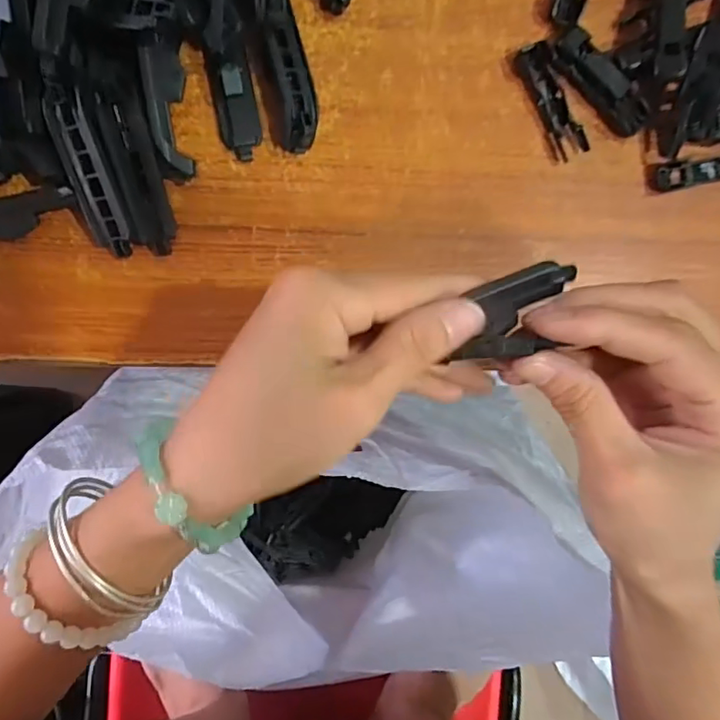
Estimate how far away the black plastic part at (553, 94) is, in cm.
26.1
